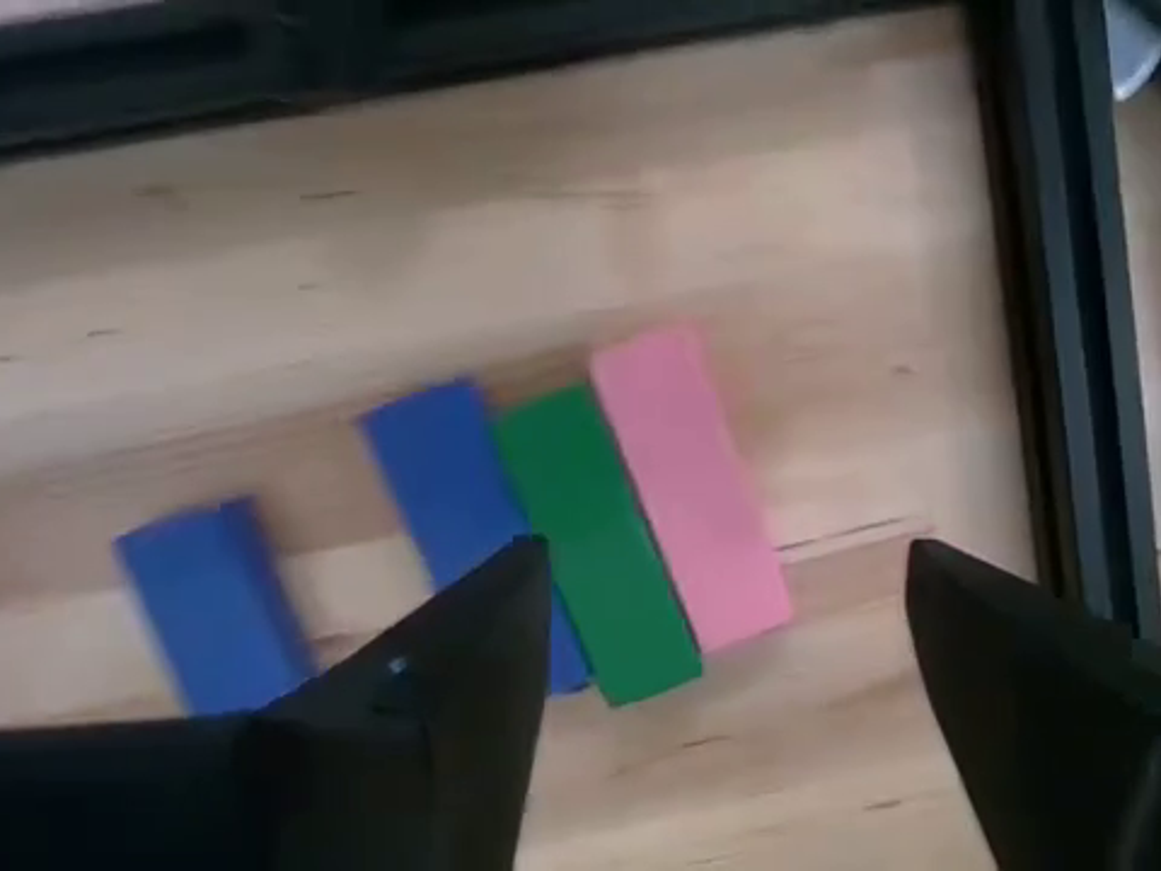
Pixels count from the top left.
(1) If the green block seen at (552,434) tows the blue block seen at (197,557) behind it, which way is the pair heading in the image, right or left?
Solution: Right.
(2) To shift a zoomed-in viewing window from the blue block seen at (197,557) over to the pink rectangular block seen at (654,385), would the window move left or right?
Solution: Right.
